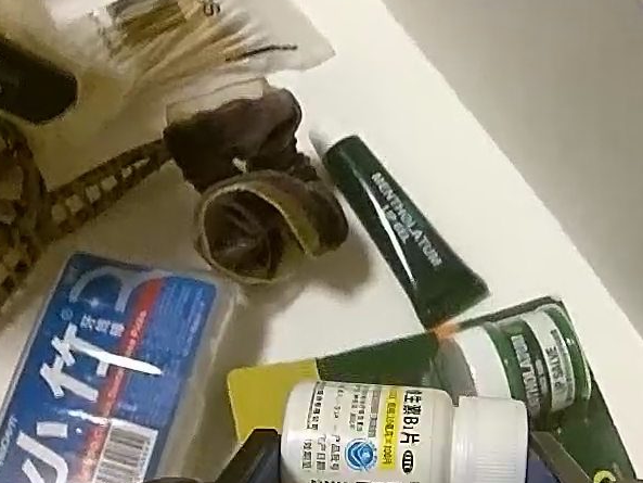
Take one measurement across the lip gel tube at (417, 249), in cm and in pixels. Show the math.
Real size ≈ 7.2 cm
Edge pixels: (346, 137), (459, 314)
Size in pixels = sqrt((459 - 346)^2 + (314 - 137)^2) = 210 px
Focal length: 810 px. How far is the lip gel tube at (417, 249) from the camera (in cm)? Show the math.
Distance from the camera = focal length * real size / size in pixels = 810 * 7.2 / 210 = 27.8 cm
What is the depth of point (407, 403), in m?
0.141
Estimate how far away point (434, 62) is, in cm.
31.3
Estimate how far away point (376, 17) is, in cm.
32.6
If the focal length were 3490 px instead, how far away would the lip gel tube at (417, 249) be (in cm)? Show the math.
Distance from the camera = focal length * real size / size in pixels = 3490 * 7.2 / 210 = 119.7 cm
